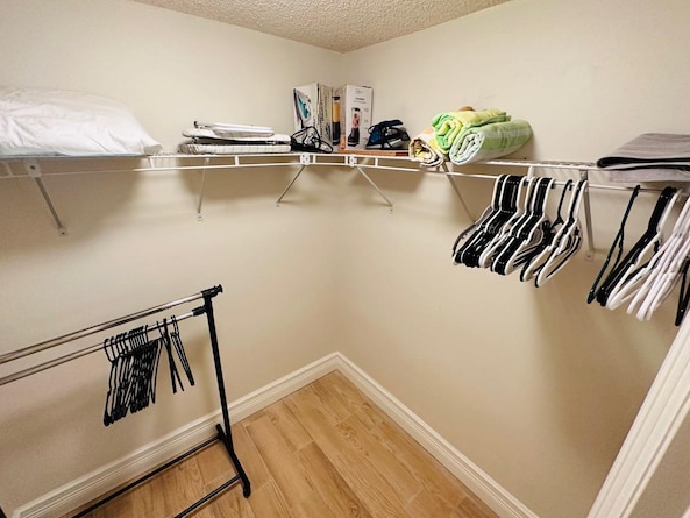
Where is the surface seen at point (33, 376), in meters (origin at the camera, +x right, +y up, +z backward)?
(-1.28, -0.48, -1.23)

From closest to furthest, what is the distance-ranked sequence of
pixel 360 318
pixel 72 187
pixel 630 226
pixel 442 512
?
pixel 630 226, pixel 72 187, pixel 442 512, pixel 360 318

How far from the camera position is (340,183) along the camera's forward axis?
1960mm

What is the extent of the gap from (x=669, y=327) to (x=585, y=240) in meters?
0.33

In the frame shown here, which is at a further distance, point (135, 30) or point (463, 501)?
point (463, 501)

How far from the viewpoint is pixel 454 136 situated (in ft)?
3.32

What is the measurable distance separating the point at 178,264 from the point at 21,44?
93 cm

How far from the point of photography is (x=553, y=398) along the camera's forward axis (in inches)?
49.4

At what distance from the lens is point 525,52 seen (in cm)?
111

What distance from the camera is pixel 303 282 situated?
6.65ft

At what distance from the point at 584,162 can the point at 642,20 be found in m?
0.39

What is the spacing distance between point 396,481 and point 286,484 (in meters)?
0.58

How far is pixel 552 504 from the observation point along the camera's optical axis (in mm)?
1329

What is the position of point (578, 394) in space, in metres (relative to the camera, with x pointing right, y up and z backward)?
(0.89, -0.51, -1.18)

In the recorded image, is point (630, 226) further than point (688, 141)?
Yes

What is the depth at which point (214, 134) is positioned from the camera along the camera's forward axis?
3.96 ft

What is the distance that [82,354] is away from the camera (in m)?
1.07

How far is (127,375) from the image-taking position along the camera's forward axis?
1.21 metres

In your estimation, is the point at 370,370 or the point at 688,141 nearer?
the point at 688,141

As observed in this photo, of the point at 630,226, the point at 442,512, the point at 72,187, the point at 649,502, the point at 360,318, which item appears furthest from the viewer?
the point at 360,318

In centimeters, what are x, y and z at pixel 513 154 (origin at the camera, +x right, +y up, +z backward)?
(66, 41, -120)

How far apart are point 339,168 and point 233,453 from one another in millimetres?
1734

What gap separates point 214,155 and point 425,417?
5.85 ft
